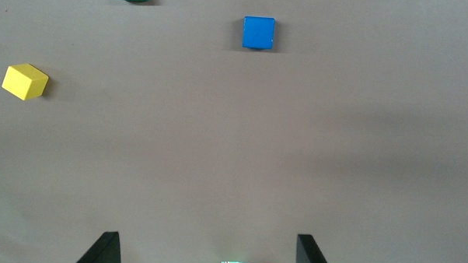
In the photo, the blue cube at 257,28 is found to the right of the gripper.
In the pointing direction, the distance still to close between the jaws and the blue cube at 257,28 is 35.9 cm.
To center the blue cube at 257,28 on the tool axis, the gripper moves 5.8 cm to the right and 19.0 cm up.
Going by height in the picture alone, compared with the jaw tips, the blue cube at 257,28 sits higher.
